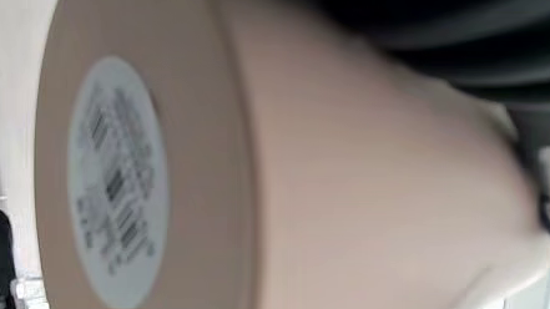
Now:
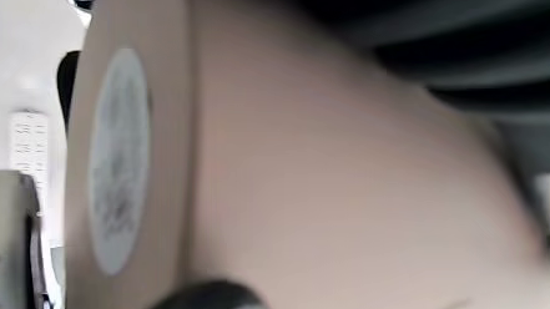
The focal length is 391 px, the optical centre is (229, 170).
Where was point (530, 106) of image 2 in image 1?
on the gripper
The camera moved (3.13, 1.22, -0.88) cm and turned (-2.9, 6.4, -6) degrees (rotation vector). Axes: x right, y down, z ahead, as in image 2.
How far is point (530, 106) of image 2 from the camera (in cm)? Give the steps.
Same point in image 1: it moves with the camera, so can't triangulate
Estimated depth ≈ 6.0 cm
